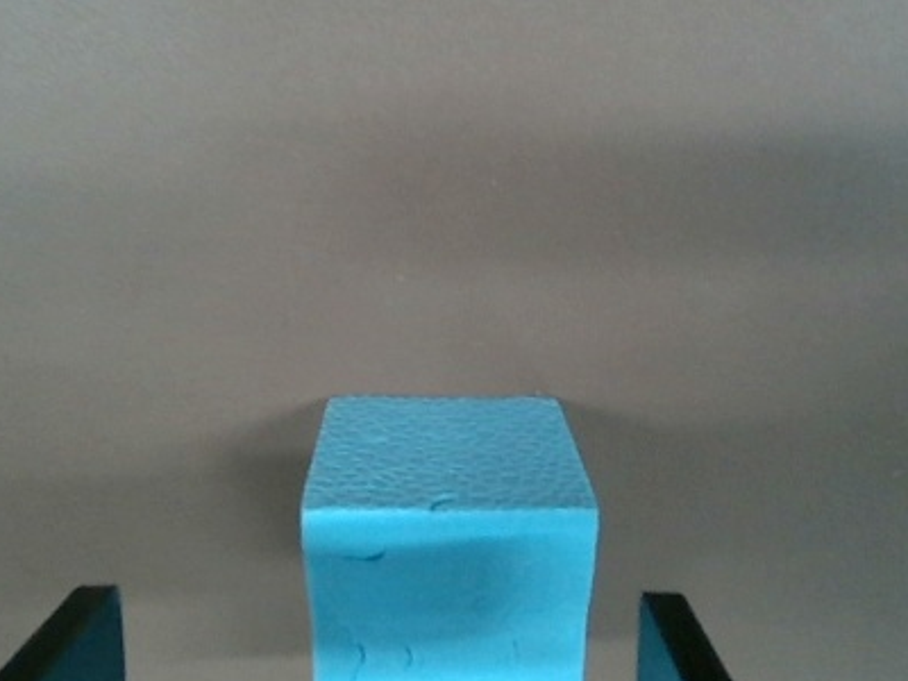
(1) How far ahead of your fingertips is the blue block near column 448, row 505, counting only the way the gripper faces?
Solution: approximately 1.4 centimeters
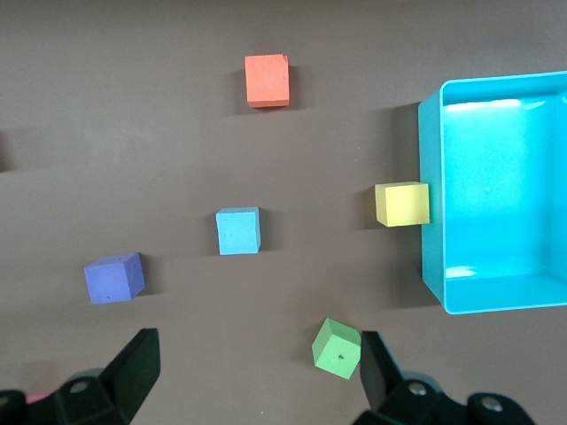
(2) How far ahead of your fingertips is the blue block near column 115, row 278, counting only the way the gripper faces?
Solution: approximately 34.9 centimeters
